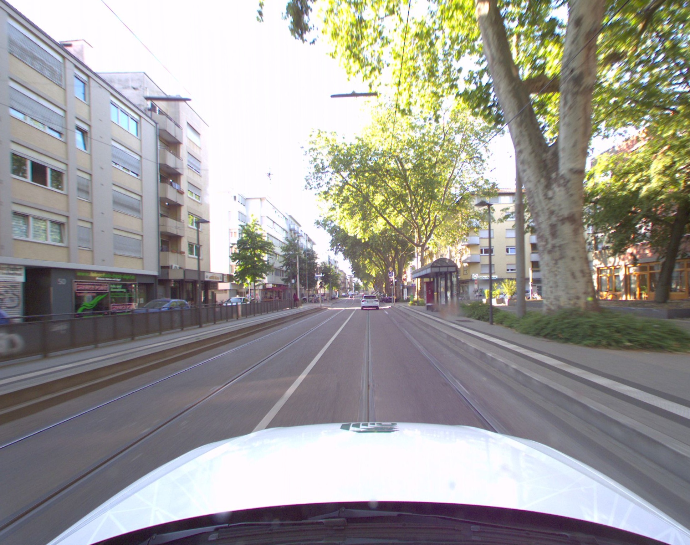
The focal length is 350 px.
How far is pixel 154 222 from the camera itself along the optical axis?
90.1 feet

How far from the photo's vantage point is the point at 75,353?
8473 mm

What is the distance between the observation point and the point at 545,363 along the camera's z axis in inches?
209

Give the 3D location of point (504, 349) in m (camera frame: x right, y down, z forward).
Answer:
(3.19, 1.53, 6.63)

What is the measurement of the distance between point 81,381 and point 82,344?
12.7 feet

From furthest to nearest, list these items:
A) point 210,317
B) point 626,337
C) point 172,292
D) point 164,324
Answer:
point 172,292 > point 210,317 > point 164,324 > point 626,337

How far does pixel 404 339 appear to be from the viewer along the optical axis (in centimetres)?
1101

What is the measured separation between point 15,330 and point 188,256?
84.4ft

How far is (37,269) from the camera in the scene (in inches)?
737

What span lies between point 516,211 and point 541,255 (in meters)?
2.95

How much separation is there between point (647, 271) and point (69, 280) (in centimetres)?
3936

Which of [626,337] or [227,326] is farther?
[227,326]

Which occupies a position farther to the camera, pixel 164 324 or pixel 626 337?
pixel 164 324

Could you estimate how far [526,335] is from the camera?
8.68 metres

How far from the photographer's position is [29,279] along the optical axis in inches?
739

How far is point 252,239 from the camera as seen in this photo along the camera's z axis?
3668 cm

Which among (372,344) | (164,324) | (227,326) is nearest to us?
(372,344)

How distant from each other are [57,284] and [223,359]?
16.1 metres

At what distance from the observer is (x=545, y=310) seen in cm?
876

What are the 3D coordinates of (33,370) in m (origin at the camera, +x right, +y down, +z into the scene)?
(-5.54, 1.76, 6.44)

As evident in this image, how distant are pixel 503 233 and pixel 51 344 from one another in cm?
5533

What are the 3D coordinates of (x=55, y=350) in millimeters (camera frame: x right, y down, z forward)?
(-6654, 1813, 8334)
